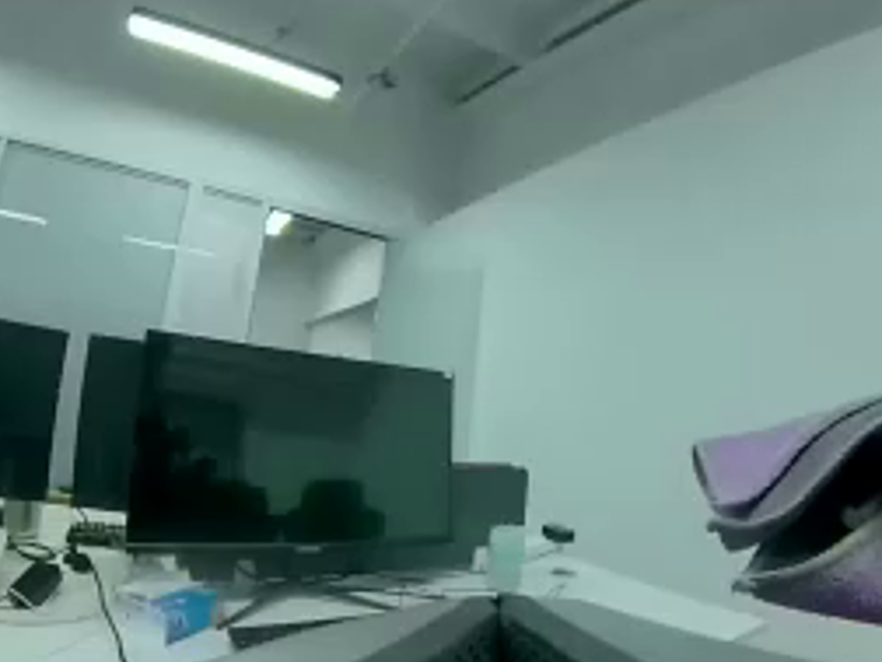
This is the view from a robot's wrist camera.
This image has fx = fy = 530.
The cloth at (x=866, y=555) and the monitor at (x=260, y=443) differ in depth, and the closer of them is the cloth.
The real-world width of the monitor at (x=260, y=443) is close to 14.5 inches.
